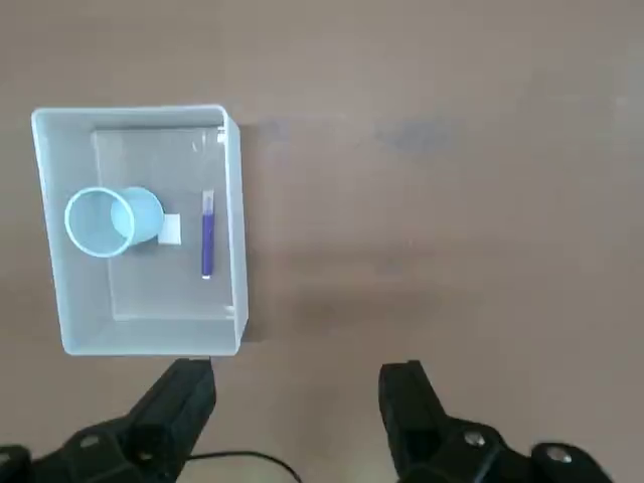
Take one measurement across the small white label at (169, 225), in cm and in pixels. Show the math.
Physical size ≈ 4.5 cm
Opposite edges: (169, 214), (169, 244)
Size in pixels = 244 - 214 = 30 px
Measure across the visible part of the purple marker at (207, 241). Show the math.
Physical size ≈ 13.6 cm
Opposite edges: (207, 190), (207, 279)
Size in pixels = 279 - 190 = 89 px
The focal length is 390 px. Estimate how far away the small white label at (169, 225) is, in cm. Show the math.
Depth = focal length * physical size / size in pixels = 390 * 4.5 / 30 = 58.5 cm
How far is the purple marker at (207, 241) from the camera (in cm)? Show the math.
Depth = focal length * physical size / size in pixels = 390 * 13.6 / 89 = 59.6 cm
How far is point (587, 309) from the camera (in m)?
0.605
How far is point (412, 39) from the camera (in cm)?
53.7
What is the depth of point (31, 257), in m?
0.600
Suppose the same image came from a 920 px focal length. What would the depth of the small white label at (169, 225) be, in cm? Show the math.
Depth = focal length * physical size / size in pixels = 920 * 4.5 / 30 = 138.0 cm
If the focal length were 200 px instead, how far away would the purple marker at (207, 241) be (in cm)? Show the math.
Depth = focal length * physical size / size in pixels = 200 * 13.6 / 89 = 30.6 cm
